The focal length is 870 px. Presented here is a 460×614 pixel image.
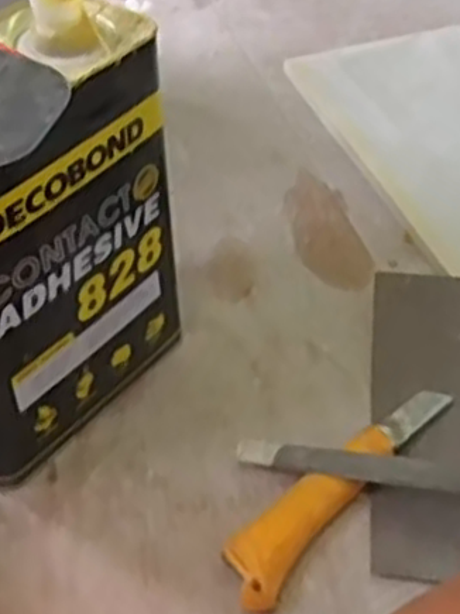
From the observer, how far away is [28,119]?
384 millimetres

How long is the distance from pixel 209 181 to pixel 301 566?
34.3cm

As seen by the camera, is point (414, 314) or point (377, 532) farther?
point (414, 314)

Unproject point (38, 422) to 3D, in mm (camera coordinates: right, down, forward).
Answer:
(-112, 67, 524)

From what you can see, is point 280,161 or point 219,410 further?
point 280,161

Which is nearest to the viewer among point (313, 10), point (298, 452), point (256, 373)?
point (298, 452)

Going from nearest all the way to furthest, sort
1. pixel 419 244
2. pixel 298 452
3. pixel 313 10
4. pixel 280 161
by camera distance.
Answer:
pixel 298 452, pixel 419 244, pixel 280 161, pixel 313 10

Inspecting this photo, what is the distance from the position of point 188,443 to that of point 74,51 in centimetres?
25.2

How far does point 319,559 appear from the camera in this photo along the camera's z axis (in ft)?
1.688

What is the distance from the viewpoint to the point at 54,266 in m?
0.464

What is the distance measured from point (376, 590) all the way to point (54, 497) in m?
0.193

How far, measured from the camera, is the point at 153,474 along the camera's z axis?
546 mm

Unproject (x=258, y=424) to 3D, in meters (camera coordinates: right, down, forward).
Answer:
(0.018, 0.073, 0.568)

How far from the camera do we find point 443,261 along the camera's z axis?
2.153ft

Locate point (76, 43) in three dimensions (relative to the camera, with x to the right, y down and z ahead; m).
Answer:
(-0.079, -0.136, 0.436)

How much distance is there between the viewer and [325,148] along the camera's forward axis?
2.516ft

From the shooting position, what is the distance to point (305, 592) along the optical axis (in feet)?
1.640

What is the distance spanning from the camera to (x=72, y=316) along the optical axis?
0.500 m

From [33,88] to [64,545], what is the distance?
258mm

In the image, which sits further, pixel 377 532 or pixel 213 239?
pixel 213 239

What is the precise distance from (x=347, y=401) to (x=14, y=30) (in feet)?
1.025

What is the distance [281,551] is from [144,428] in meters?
0.120

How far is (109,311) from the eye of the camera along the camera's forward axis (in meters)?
0.526
